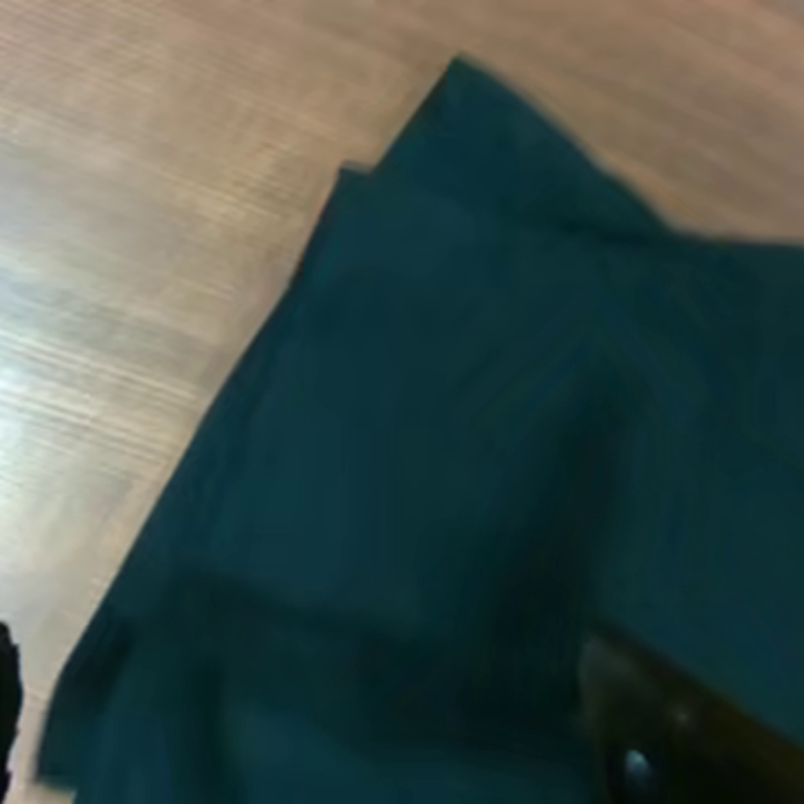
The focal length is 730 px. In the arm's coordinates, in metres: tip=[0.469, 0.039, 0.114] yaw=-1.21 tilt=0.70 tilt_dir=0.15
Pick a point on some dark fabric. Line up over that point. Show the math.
Dark fabric: pixel (550, 492)
Where the gripper would land: (227, 610)
Error right in the image ≈ 0.107 m
Error up in the image ≈ 0.039 m
Image right, in the arm's axes = (cos(yaw), sin(yaw)) = (cos(-1.21), sin(-1.21)) = (0.353, -0.936)
Image up, in the arm's axes = (-sin(yaw), cos(yaw)) = (0.936, 0.353)
Move = error right * image right + error up * image up = 0.107 * (0.353, -0.936) + 0.039 * (0.936, 0.353) = (0.074, -0.086) m
Target = tip + move = (0.469, 0.039) + (0.074, -0.086) = (0.543, -0.047) m
Length of the move = sqrt(0.074^2 + (-0.086)^2) = 0.113 m
Lined up to begin with (within 0.02 m)? 0.113 >= 0.02, so no
